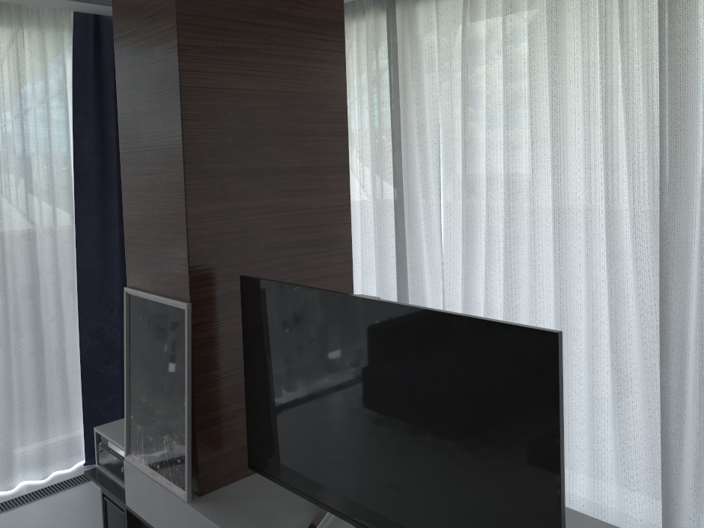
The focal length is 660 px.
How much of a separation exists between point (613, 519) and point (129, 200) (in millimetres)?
2437

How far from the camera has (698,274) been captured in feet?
8.14

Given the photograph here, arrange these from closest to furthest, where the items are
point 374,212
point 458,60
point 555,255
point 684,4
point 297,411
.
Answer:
point 297,411
point 684,4
point 555,255
point 458,60
point 374,212

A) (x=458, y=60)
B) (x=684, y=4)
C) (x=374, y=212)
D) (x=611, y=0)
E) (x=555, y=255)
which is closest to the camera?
(x=684, y=4)

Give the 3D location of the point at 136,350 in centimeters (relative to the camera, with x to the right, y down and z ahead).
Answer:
(-85, 34, 265)

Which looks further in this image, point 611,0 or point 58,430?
point 58,430

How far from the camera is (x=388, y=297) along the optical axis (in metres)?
3.75

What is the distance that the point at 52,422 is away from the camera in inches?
148

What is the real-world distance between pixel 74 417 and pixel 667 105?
3.43m

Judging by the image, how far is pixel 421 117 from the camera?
134 inches

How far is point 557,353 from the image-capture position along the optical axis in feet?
4.88

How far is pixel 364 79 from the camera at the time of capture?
3.68 metres

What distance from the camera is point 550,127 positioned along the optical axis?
9.30 ft

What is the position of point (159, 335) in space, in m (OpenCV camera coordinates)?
(-0.72, 0.27, 2.50)

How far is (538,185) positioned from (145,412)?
192cm

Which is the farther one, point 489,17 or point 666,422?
point 489,17

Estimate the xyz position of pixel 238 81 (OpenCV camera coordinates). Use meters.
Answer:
(-0.42, -0.67, 2.38)

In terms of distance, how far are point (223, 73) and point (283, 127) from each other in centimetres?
33

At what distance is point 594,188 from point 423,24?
1.23 m

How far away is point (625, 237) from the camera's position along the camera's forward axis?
2.74 metres

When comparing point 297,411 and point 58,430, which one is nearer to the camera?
point 297,411

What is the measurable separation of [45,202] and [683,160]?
3.13m

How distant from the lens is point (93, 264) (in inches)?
149
